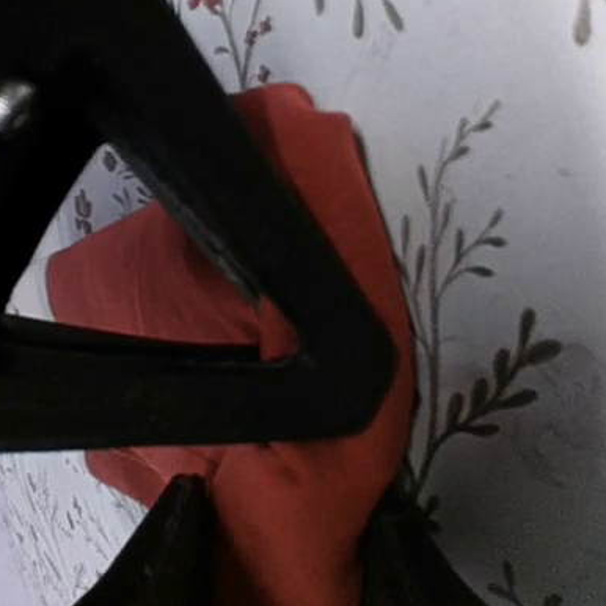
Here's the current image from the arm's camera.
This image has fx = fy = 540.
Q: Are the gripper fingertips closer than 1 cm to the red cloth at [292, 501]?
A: nope
